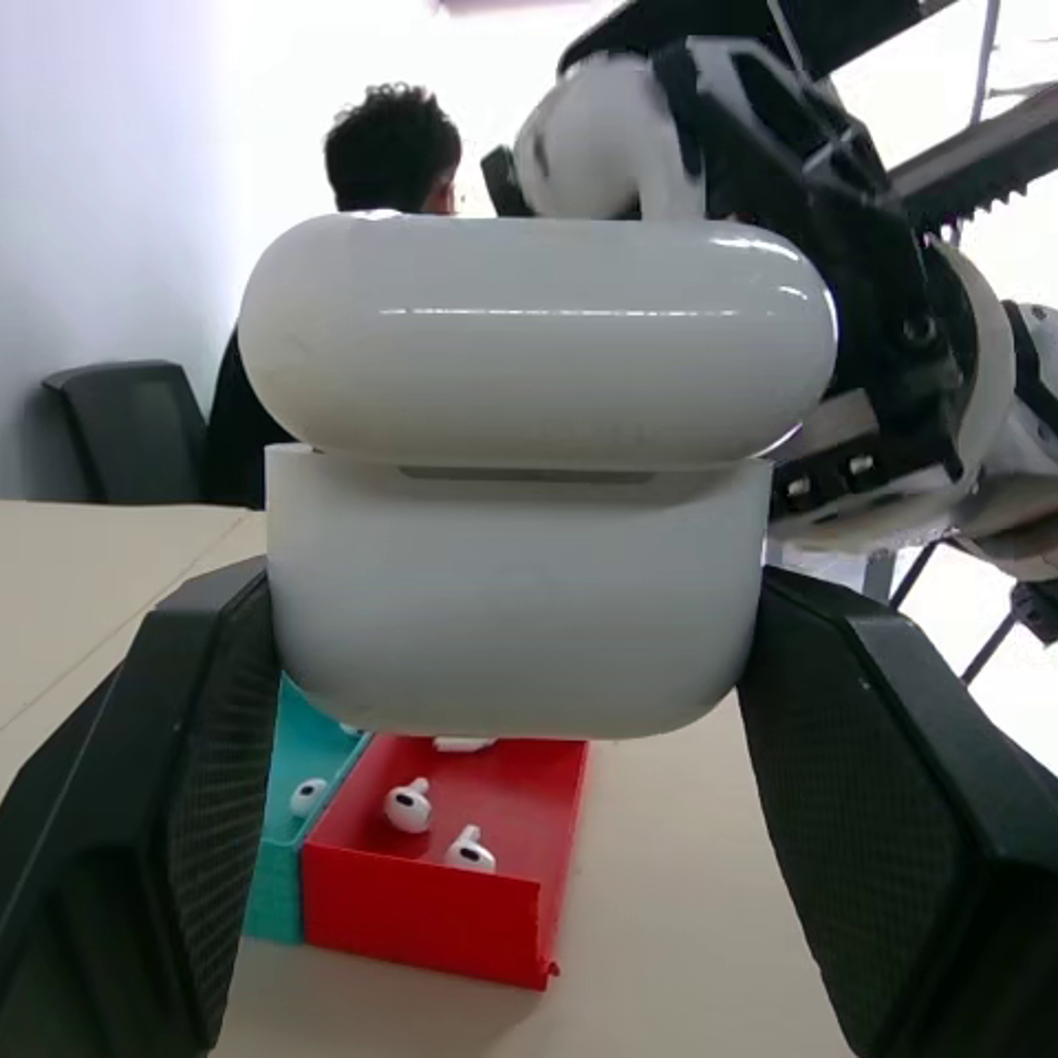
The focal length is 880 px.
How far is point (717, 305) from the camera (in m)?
0.073
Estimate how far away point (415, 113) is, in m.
1.064
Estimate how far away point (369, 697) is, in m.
0.089
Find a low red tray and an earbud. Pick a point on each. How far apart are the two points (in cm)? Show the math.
Low red tray: at (384, 898), depth: about 26.0 cm
Earbud: at (408, 805), depth: about 32.1 cm
Offset across the image: about 1.0 cm
Depth offset = 32.1 - 26.0 = 6.1 cm
Distance = sqrt(offset across the image^2 + depth offset^2) = sqrt(1.0^2 + 6.1^2) = 6.2 cm
